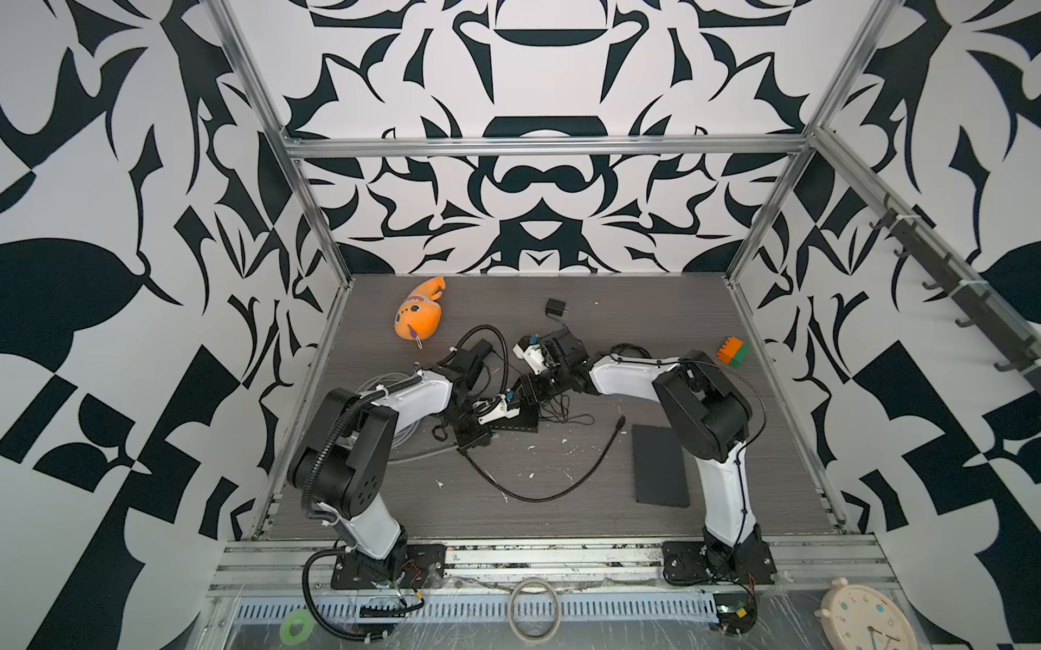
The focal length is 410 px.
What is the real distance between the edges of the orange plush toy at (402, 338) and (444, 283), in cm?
21.5
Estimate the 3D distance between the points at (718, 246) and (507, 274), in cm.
63.8
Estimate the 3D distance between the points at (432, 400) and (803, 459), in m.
0.81
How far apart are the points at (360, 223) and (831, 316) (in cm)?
118.7
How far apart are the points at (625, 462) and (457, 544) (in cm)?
38.0
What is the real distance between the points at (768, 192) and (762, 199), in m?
0.02
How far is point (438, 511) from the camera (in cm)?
83.9
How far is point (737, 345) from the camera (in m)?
1.06
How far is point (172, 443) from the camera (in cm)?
66.0
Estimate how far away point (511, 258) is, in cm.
124.6
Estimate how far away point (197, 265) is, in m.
0.72
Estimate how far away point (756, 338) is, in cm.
115.7
